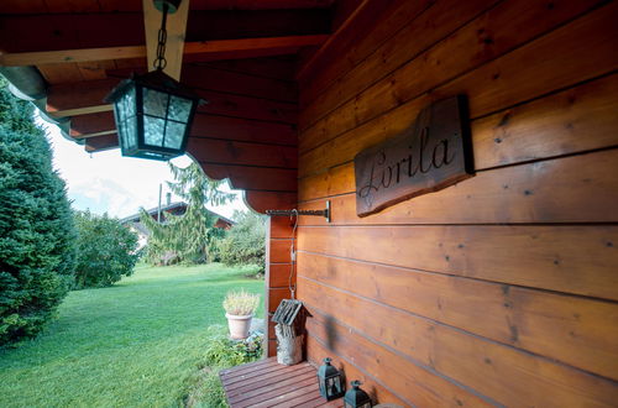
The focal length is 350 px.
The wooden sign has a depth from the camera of 133 centimetres.
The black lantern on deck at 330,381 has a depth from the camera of 168 centimetres.
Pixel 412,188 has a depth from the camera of 134 centimetres.
